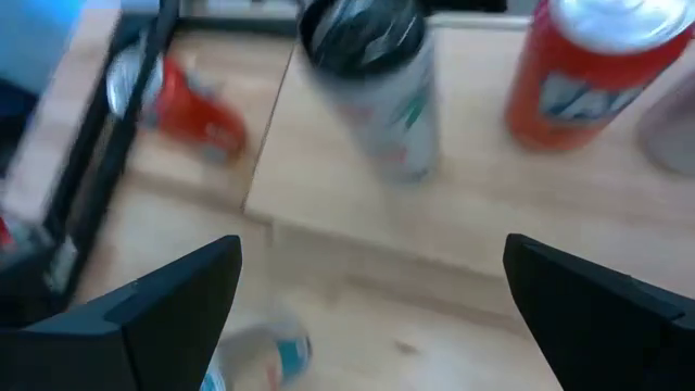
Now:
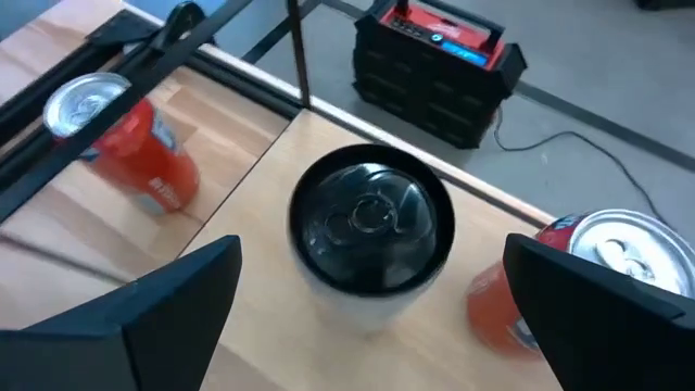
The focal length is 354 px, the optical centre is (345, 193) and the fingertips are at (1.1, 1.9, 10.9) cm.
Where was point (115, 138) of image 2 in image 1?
[164, 99]
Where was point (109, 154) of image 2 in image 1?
[166, 115]
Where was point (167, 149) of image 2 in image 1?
[208, 98]
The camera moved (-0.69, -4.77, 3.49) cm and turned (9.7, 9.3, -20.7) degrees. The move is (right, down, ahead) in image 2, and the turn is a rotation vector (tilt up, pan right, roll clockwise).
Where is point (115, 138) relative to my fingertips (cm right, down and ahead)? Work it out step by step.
In image 1: (164, 99)
Lens distortion: small
Without the rotation = (164, 99) rotated by (-9.7, -9.3, 20.7) degrees = (135, 84)
Shift in y = 84 - 138 = -54 px
Pixels from centre = 84 - 193 = -109 px
Depth = (focal length · move down - pixels from centre · move ahead) / shift = (354 · (-4.77) - (-109) · 3.49) / (-54) = (-1688.58 - (-380.41)) / (-54) = -1308.17 / (-54) = 24.2 cm
Right of the camera = (x - centre x) · depth / focal length = (115 - 345) · 24.2 / 354 = -15.7 cm
Down from the camera = (y - centre y) · depth / focal length = (138 - 193) · 24.2 / 354 = -3.8 cm
From the fingertips = (right, down, depth) - fingertips = (-15.7, -3.8, 24.2) - (1.1, 1.9, 10.9) = (-16.8, -5.7, 13.3) cm
Is that point where the fingertips would close? no
